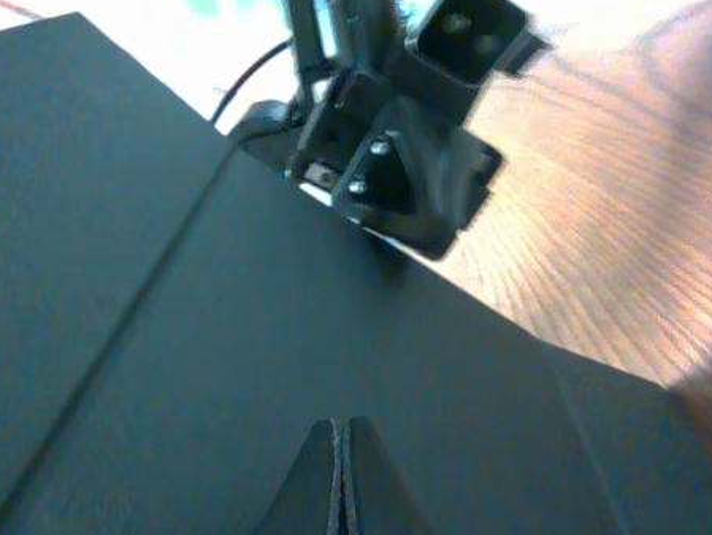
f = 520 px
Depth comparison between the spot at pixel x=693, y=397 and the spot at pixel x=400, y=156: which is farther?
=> the spot at pixel x=693, y=397
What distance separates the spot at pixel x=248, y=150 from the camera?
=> 30.7 cm
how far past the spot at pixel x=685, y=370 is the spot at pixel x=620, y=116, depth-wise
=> 13.5 cm
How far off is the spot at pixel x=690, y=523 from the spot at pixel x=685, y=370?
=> 9.4 cm
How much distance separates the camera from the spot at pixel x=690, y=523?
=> 21.1 cm
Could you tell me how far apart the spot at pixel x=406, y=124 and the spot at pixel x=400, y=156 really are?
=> 1.4 cm
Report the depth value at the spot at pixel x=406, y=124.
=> 22.8 cm
